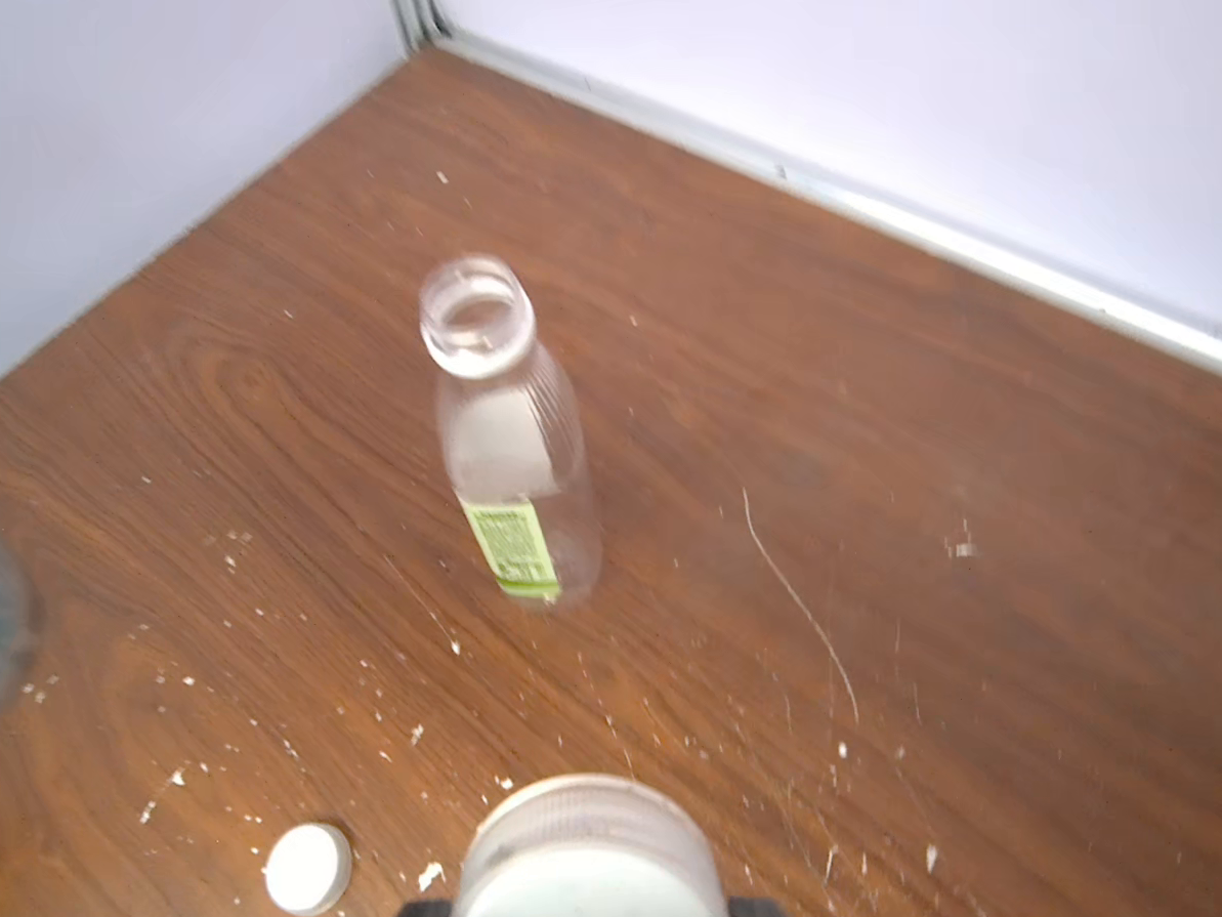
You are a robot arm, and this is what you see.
Operator: How wide is the white cap seen at (310, 861) from the gripper's point of view in mm? Tell me briefly.
Robot: Probably around 42 millimetres.
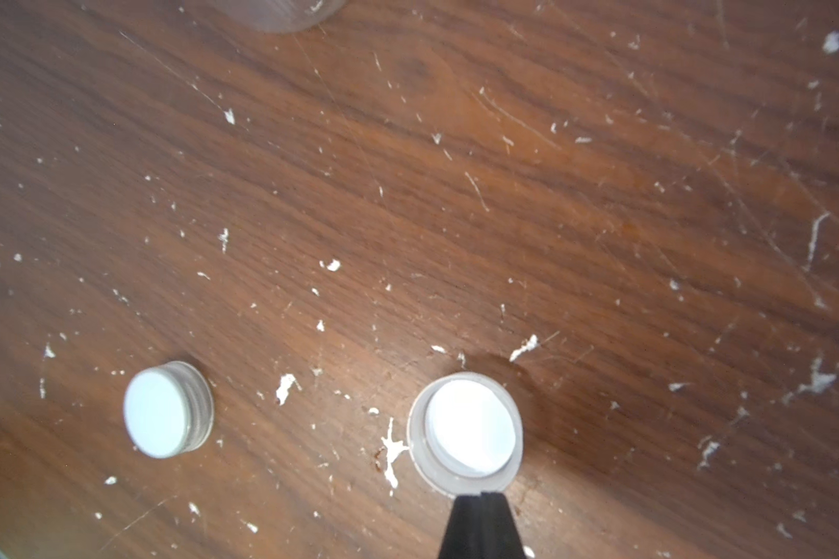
Operator: How wide is the white bottle cap seen at (167, 395) from the gripper's point of view in mm? Tell me briefly.
Robot: Probably around 41 millimetres.
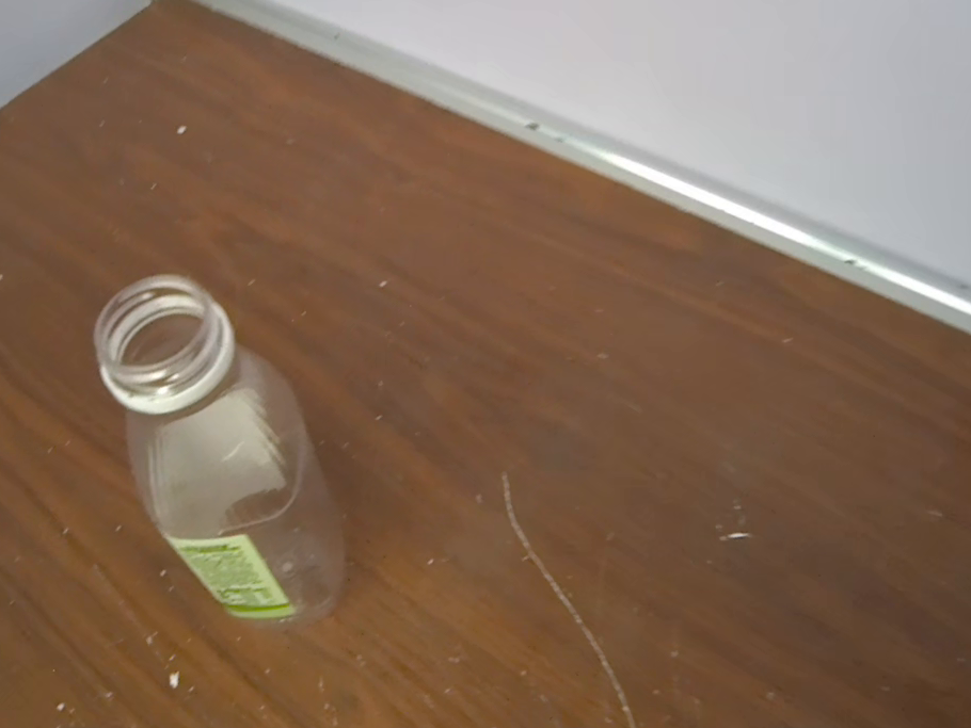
Operator: How wide is the bottle from the gripper's point of view in mm? Tell me briefly.
Robot: Probably around 64 millimetres.
